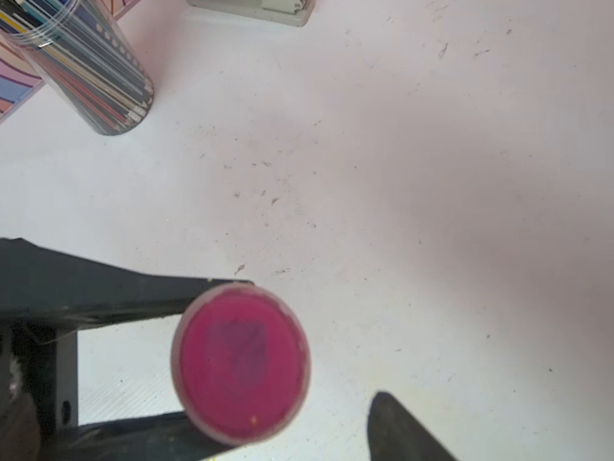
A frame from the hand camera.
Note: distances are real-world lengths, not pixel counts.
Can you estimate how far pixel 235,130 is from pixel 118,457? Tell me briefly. The straight-line distance between pixel 118,457 and pixel 235,130 is 32.5 cm.
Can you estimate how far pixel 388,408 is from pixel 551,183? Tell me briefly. The straight-line distance between pixel 551,183 and pixel 388,408 is 31.4 cm.
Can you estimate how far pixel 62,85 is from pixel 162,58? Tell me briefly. The straight-line distance between pixel 162,58 and pixel 62,85 is 12.9 cm.
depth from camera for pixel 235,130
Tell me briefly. The distance between the lens and pixel 235,130 is 39.0 cm.
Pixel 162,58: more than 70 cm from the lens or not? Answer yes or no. No
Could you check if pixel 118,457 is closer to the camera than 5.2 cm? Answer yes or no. No
